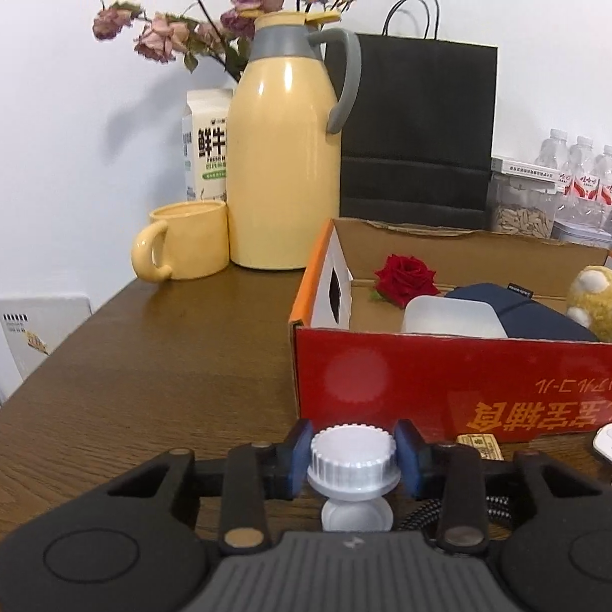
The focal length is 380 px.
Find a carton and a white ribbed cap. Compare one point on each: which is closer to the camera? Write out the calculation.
Carton: at (205, 112), depth: about 40.3 cm
White ribbed cap: at (352, 461), depth: about 11.9 cm
Depths: 11.9 < 40.3
Closer: white ribbed cap
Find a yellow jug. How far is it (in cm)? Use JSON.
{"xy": [286, 118], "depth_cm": 34.4}
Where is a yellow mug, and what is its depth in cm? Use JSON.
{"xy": [185, 239], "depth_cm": 37.7}
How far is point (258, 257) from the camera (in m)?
0.416
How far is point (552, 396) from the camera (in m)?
0.175
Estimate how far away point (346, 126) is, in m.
0.482
